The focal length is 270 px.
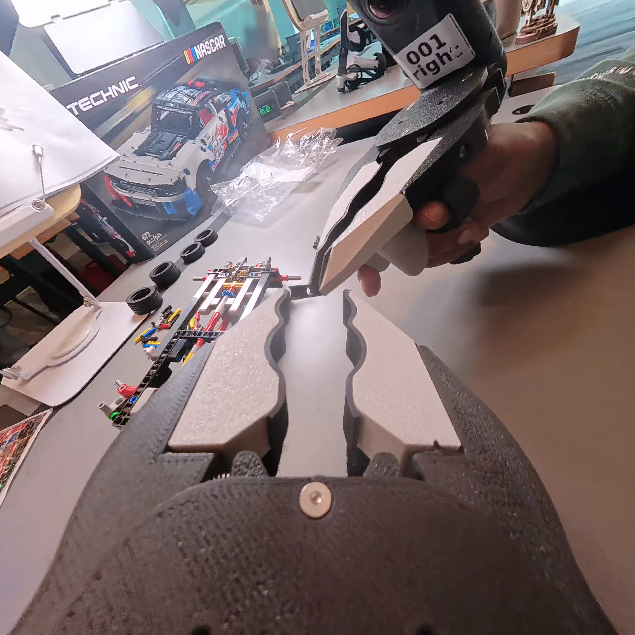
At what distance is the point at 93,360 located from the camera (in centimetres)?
35.5

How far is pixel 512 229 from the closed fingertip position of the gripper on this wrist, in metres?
0.22

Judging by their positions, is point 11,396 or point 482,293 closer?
point 482,293

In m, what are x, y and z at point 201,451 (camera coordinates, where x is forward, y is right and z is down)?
(0.062, -0.027, 0.031)

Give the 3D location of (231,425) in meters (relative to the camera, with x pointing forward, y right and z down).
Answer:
(0.067, -0.022, 0.027)

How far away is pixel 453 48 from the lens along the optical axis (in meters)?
0.15

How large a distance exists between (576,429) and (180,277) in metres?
0.49

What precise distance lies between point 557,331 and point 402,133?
0.17m

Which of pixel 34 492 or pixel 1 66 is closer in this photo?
pixel 34 492

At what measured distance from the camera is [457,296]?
0.23 meters

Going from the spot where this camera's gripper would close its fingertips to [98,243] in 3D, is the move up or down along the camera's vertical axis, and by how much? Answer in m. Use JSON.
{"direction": "up", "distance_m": 0.525}

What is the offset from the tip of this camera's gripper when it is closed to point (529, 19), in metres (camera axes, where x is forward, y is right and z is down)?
(0.260, 0.329, -0.447)

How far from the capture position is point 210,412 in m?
0.07

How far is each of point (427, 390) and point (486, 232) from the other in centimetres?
17.0

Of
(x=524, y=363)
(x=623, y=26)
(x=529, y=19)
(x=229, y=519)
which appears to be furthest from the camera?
(x=623, y=26)

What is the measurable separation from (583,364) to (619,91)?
0.617 feet

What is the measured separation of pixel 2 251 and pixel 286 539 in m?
0.46

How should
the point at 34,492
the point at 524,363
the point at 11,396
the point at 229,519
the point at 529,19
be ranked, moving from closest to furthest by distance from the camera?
the point at 229,519, the point at 524,363, the point at 34,492, the point at 11,396, the point at 529,19

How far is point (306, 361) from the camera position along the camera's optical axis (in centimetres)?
24.1

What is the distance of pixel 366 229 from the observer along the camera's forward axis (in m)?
0.14

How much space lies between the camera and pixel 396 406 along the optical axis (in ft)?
0.24

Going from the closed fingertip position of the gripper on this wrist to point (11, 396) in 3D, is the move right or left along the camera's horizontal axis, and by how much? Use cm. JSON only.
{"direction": "left", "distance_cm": 42.8}

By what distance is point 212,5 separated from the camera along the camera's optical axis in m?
3.94

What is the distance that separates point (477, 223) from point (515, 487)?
0.605 ft

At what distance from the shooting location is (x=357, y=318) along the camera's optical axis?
109mm

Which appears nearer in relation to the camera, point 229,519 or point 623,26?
point 229,519

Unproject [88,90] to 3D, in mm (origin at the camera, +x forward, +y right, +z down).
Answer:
(411, -353, -350)
